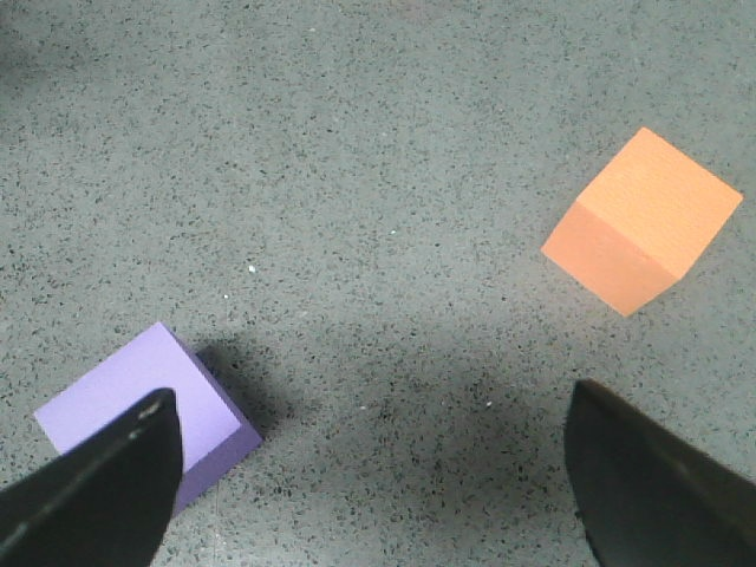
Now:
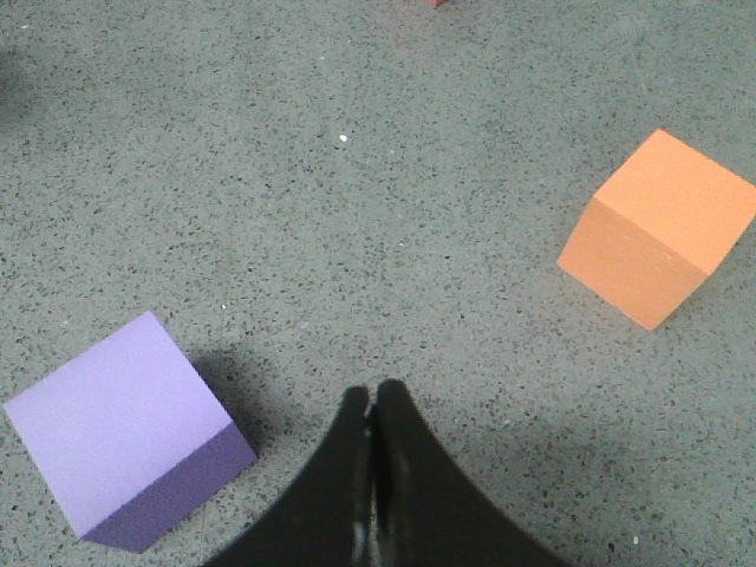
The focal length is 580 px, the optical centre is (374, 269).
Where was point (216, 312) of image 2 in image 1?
[219, 302]
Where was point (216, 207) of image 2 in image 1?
[214, 195]
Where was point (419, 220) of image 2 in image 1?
[411, 207]
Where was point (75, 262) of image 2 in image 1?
[81, 254]
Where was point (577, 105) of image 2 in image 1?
[568, 82]
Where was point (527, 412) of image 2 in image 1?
[507, 395]
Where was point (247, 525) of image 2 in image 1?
[256, 500]
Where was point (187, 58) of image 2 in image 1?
[175, 31]
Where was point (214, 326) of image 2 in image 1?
[217, 316]
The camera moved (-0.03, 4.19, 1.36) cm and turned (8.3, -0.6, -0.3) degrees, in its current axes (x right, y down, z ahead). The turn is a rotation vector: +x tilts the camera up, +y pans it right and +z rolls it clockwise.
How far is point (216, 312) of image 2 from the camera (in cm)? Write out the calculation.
In image 1: (219, 302)
Lens distortion: small
With the camera's turn undone = (219, 302) rotated by (-8.3, 0.6, 0.3) degrees = (222, 387)
Disparity in y = 387 − 312 = 75 px
Pixels from centre = 387 − 269 = 118 px
Depth = (focal length × move down − pixels from centre × move ahead) ÷ disparity = (580 × 4.19 − 118 × 1.36) ÷ 75 = (2430.2 − 160.48) ÷ 75 = 2269.72 ÷ 75 = 30.3 cm
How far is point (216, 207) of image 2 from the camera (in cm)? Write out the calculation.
In image 1: (214, 195)
Lens distortion: small
With the camera's turn undone = (214, 195) rotated by (-8.3, 0.6, 0.3) degrees = (222, 279)
Disparity in y = 279 − 207 = 72 px
Pixels from centre = 279 − 269 = 10 px
Depth = (focal length × move down − pixels from centre × move ahead) ÷ disparity = (580 × 4.19 − 10 × 1.36) ÷ 72 = (2430.2 − 13.6) ÷ 72 = 2416.6 ÷ 72 = 33.6 cm
